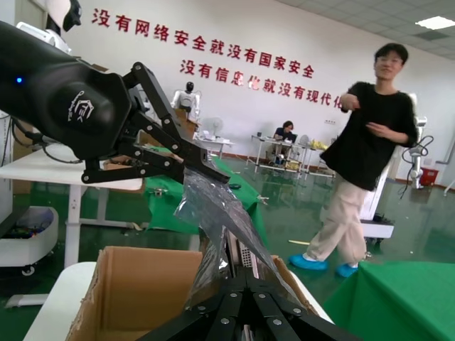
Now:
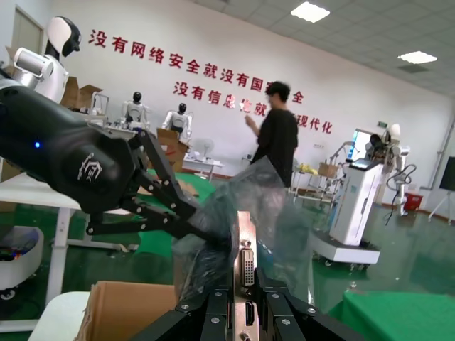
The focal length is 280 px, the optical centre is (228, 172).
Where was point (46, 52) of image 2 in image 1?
[47, 27]
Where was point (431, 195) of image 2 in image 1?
[447, 169]
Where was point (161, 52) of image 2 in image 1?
[166, 29]
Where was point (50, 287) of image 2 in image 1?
[66, 263]
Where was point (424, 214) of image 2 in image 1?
[439, 188]
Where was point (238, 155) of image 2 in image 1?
[248, 133]
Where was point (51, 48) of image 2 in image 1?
[52, 23]
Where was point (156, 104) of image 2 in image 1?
[163, 84]
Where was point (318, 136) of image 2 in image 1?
[330, 112]
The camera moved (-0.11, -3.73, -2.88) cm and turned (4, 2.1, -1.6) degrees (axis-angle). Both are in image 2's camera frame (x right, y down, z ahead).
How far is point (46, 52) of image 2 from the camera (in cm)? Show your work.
In image 1: (47, 27)
Lens distortion: small
Without the rotation = (47, 27) rotated by (-4, -2.1, 1.6) degrees = (42, 43)
Parallax in y = 43 - 52 = -9 px, too small to triangulate
Depth ≈ 147.3 cm
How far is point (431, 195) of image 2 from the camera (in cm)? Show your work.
In image 1: (447, 169)
Lens distortion: small
Without the rotation = (447, 169) rotated by (-4, -2.1, 1.6) degrees = (431, 194)
Parallax in y = 194 - 195 = -1 px, too small to triangulate
Depth ≈ 718.5 cm
